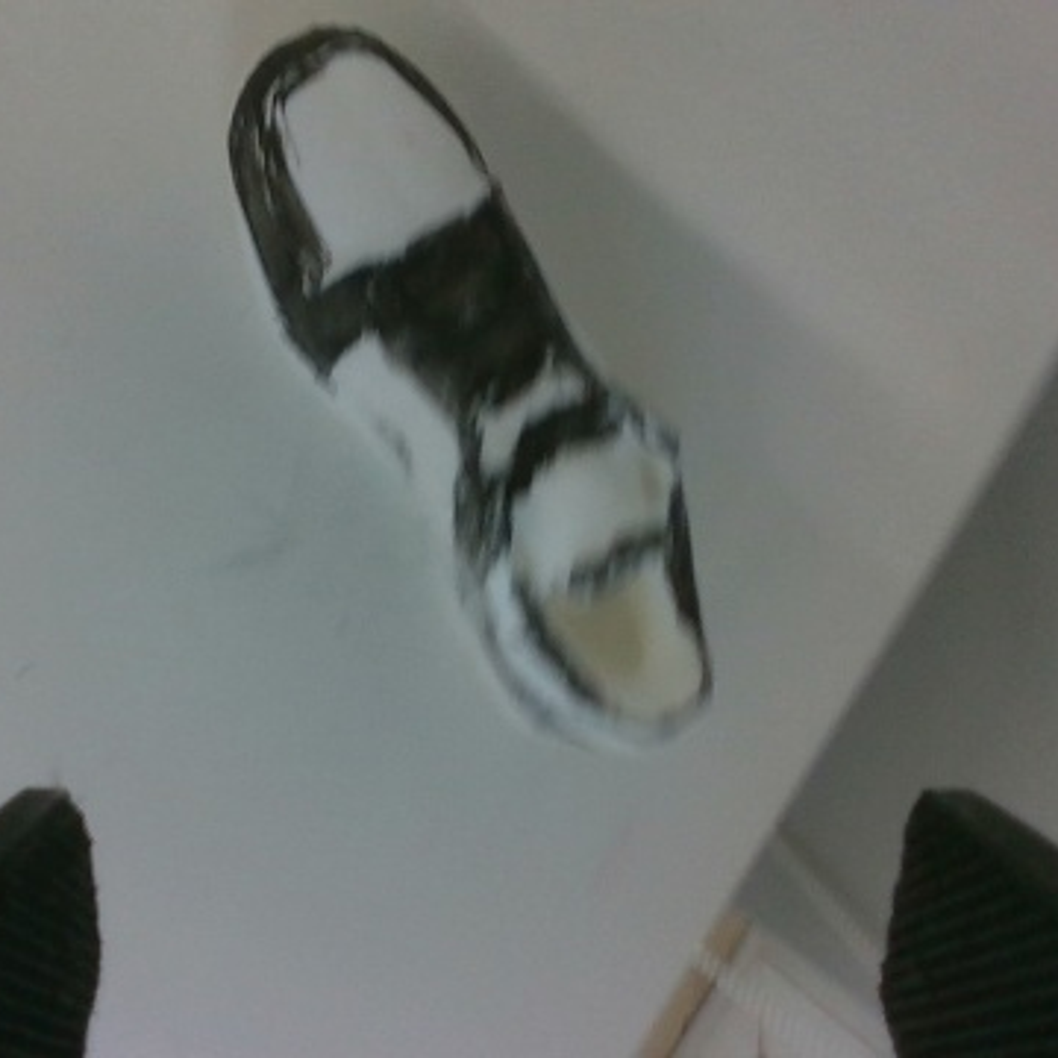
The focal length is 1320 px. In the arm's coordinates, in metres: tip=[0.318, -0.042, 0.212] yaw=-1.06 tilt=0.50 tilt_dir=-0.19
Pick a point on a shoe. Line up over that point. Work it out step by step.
Shoe: at (474, 383)
Where the gripper would land: (177, 702)
Error right in the picture ≈ 0.045 m
Error up in the picture ≈ 0.063 m
Picture right, in the arm's axes = (cos(yaw), sin(yaw)) = (cos(-1.06), sin(-1.06)) = (0.489, -0.872)
Picture up, in the arm's axes = (-sin(yaw), cos(yaw)) = (0.872, 0.489)
Move = error right * picture right + error up * picture up = 0.045 * (0.489, -0.872) + 0.063 * (0.872, 0.489) = (0.077, -0.008) m
New position = tip + move = (0.318, -0.042) + (0.077, -0.008) = (0.395, -0.050) m
Length of the move = sqrt(0.077^2 + (-0.008)^2) = 0.077 m
Lined up already (within 0.02 m)? 0.077 >= 0.02, so no
